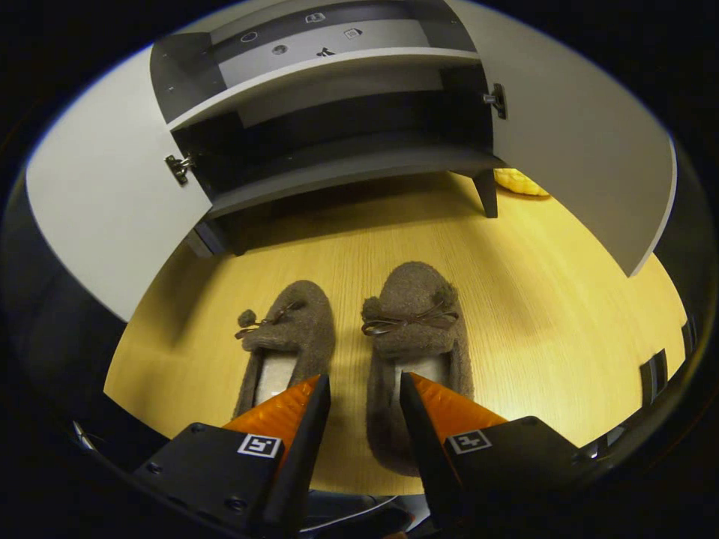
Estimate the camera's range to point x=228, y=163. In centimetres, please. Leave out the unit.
40.9
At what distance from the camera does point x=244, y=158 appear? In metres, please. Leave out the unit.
0.471
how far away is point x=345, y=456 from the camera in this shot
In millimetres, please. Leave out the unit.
159
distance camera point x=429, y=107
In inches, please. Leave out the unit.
16.8
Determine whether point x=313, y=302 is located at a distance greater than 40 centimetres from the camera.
no
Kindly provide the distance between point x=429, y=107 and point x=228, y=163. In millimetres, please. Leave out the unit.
474
